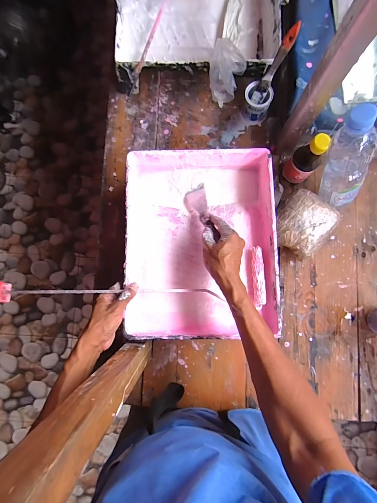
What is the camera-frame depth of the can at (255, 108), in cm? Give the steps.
Edge pixels: (258, 80), (258, 122)
True span across the line of sight ~ 9.0 cm
Apparent span = 122 - 80 = 42 px
Focal length ~ 260 px
Distance = focal length * true span / apparent span = 260 * 9.0 / 42 = 55.7 cm
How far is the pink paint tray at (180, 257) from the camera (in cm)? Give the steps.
Edge pixels: (202, 149), (202, 338)
True span across the line of sight ~ 36.9 cm
Apparent span = 338 - 149 = 189 px
Distance = focal length * true span / apparent span = 260 * 36.9 / 189 = 50.8 cm
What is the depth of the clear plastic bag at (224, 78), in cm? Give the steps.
Edge pixels: (234, 45), (214, 101)
True span across the line of sight ~ 10.9 cm
Apparent span = sqrt((234 - 214)**2 + (101 - 45)**2) = 59 px
Distance = focal length * true span / apparent span = 260 * 10.9 / 59 = 48.0 cm
